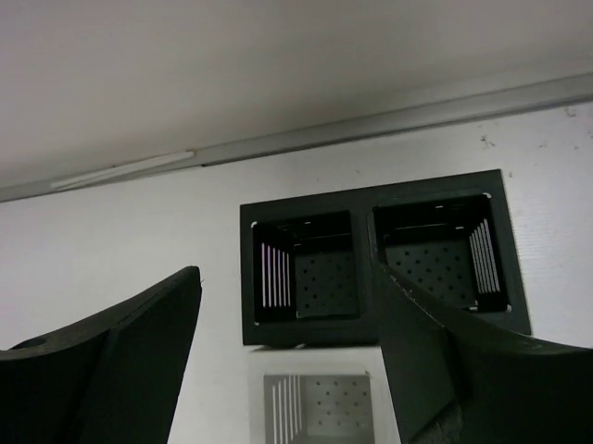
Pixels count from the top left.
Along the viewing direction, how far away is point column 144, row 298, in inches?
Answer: 4.2 in.
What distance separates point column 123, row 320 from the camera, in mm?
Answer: 89 mm.
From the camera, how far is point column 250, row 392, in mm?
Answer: 253 mm.
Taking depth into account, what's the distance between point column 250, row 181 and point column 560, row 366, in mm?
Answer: 406 mm.
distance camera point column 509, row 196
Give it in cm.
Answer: 35.3 cm.
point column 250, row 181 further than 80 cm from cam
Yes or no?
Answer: No.
